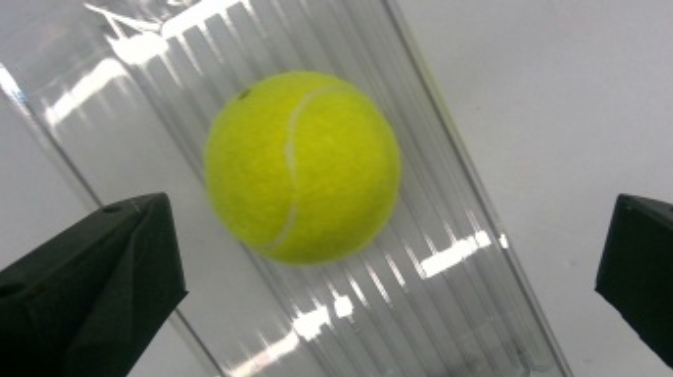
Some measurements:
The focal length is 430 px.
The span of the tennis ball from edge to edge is 0.060 m.
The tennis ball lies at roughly 0.120 m from the camera.
